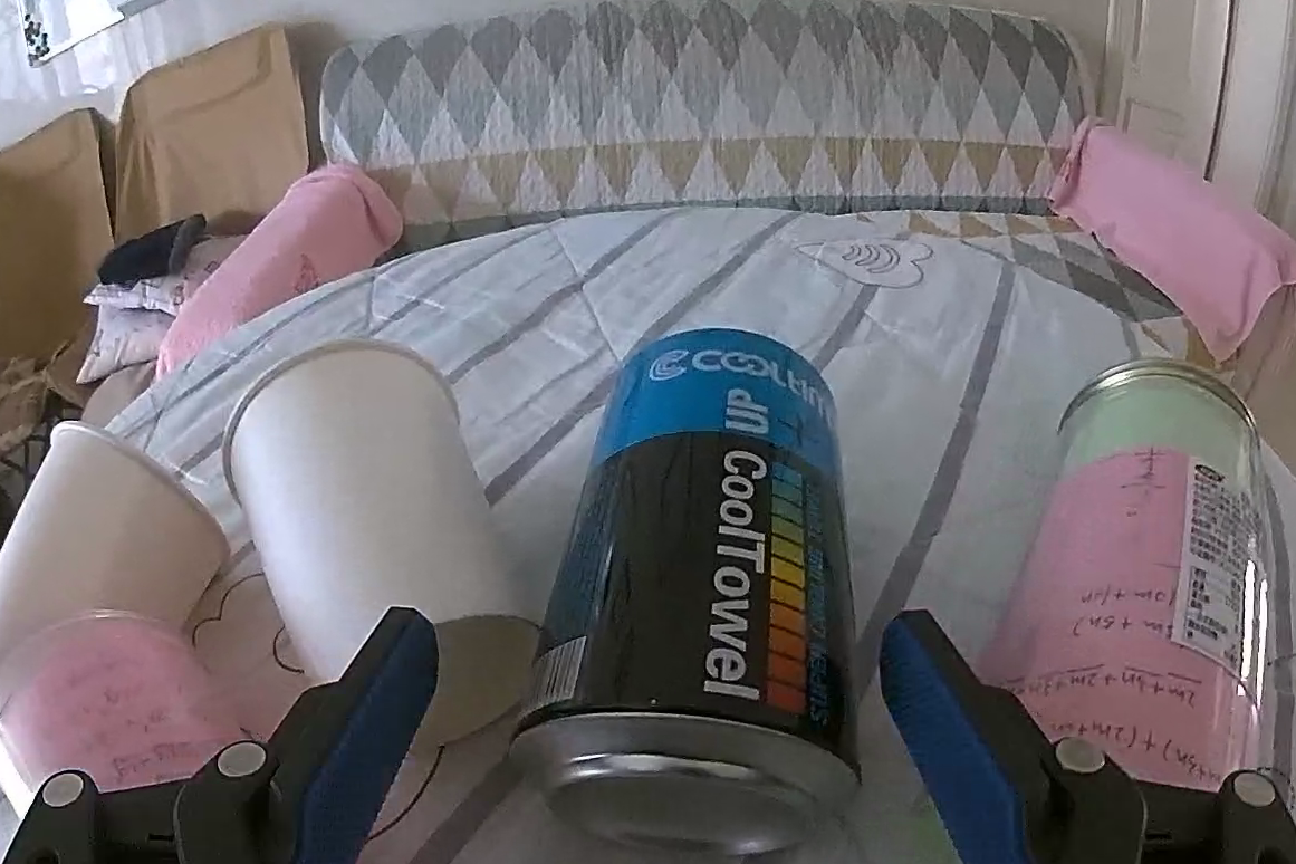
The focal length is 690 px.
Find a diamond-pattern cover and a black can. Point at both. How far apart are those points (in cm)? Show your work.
Diamond-pattern cover: pixel (621, 102), depth ≈ 109.1 cm
Black can: pixel (689, 707), depth ≈ 9.4 cm
Difference in the image plane ≈ 62.7 cm
Depth difference = 109.1 − 9.4 = 99.7 cm
Distance = √(difference in the image plane² + depth difference²) = √(62.7² + 99.7²) = 117.8 cm
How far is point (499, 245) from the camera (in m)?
0.36
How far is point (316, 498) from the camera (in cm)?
13.4
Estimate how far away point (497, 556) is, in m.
0.15
